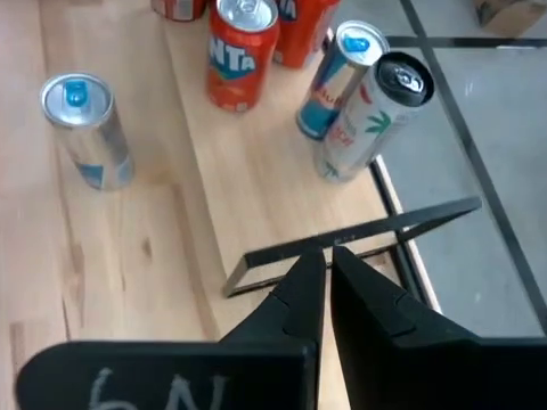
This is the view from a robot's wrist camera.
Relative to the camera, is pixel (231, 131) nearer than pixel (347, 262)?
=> Nope.
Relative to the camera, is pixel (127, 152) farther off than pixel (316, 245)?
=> Yep.
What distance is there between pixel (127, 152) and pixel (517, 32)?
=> 227.8 centimeters.
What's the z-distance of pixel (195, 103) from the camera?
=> 42.4 centimeters.
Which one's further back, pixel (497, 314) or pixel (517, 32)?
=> Pixel (517, 32).
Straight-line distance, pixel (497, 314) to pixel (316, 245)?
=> 146.0 centimeters.
